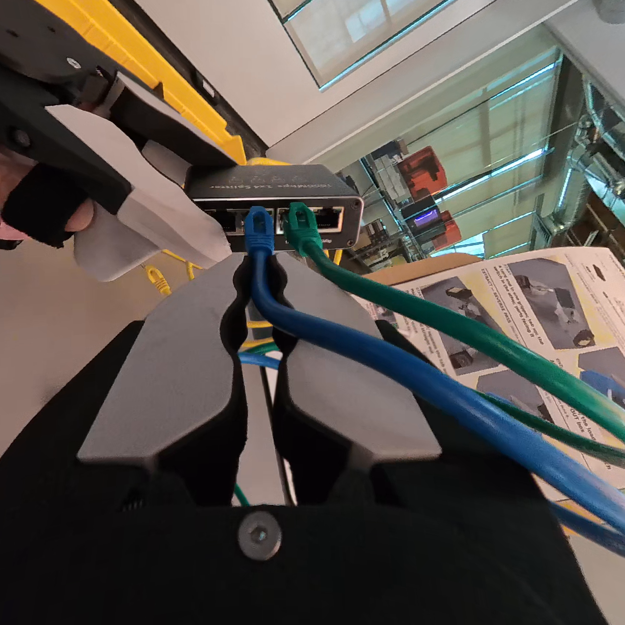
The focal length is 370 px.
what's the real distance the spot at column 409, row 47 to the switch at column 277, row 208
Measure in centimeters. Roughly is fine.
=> 372 cm
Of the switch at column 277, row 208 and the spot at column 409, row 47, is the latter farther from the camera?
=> Yes
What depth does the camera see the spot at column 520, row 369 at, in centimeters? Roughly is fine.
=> 8 cm
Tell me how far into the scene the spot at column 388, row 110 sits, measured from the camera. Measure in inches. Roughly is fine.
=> 122 in
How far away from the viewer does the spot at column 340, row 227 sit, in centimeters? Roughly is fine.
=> 17 cm
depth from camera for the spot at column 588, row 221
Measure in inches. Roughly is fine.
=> 207 in
